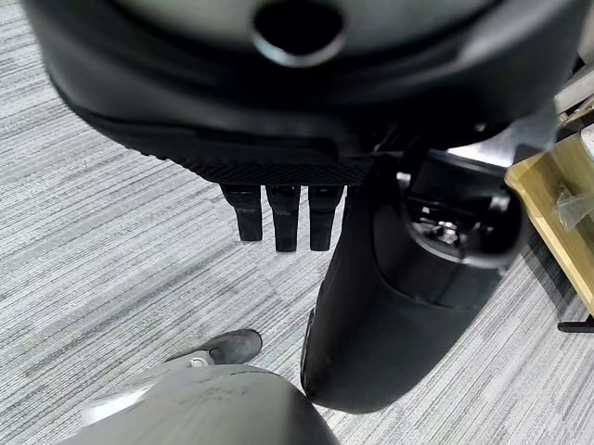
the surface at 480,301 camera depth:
0.05 m
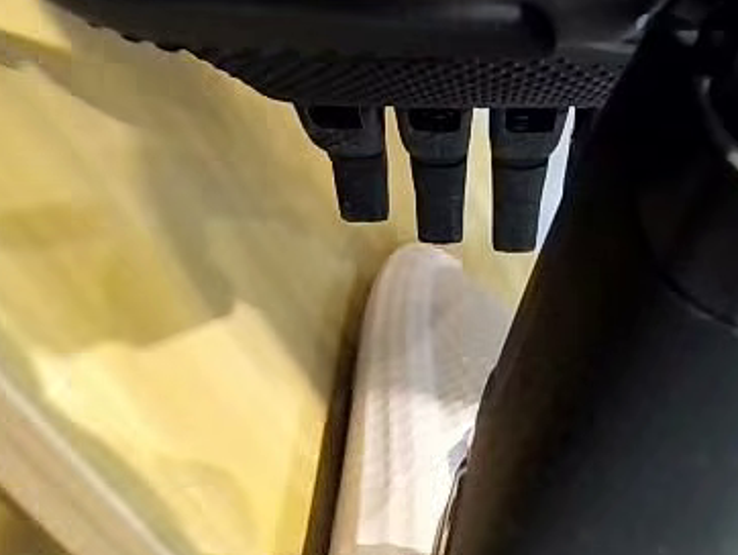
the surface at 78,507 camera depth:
0.11 m
